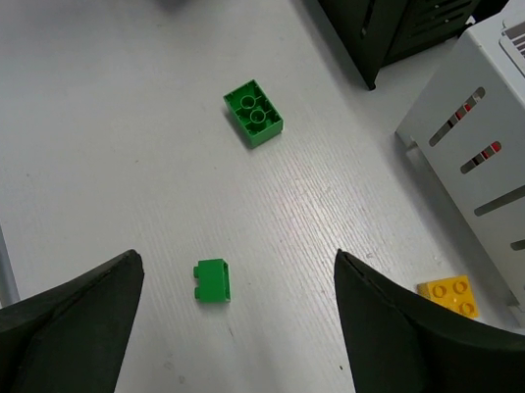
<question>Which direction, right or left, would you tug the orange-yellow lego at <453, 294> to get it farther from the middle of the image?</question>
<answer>right</answer>
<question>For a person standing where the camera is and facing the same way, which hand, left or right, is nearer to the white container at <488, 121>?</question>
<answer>right</answer>
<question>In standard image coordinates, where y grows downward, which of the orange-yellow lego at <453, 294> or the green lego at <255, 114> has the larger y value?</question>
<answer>the orange-yellow lego</answer>
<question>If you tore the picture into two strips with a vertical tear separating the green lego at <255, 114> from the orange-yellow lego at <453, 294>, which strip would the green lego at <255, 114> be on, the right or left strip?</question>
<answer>left</answer>
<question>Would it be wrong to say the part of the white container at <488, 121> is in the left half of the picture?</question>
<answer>yes</answer>
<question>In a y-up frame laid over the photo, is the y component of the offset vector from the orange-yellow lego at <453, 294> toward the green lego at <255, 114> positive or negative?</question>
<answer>positive</answer>
